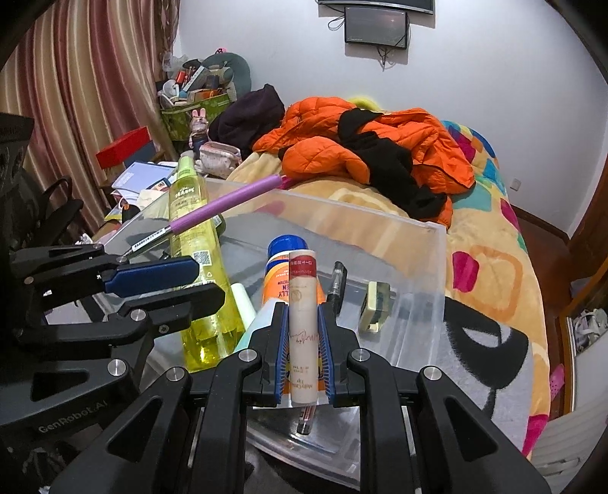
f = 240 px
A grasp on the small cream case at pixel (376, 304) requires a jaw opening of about 1.9 centimeters.
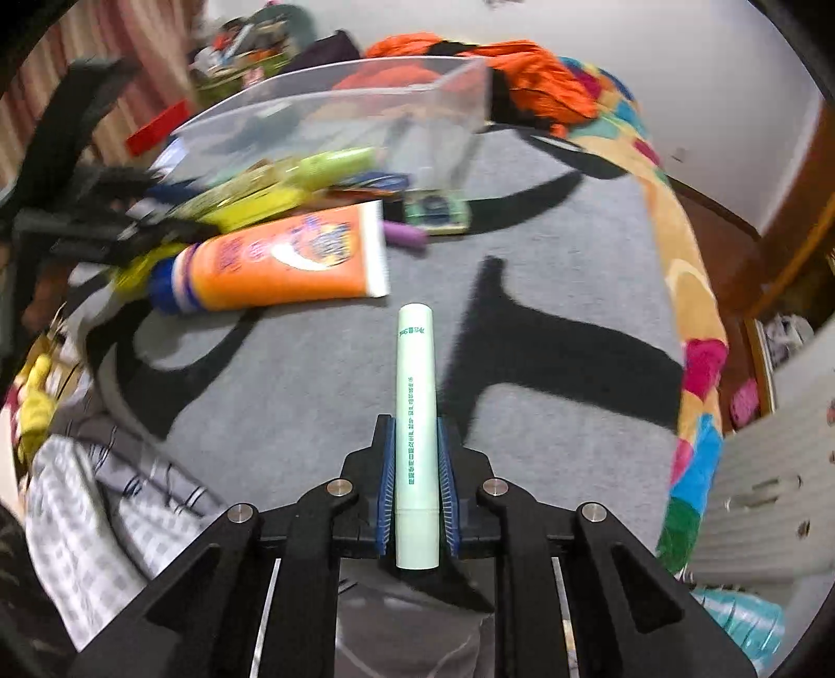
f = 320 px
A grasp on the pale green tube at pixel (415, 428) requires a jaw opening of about 1.5 centimeters.
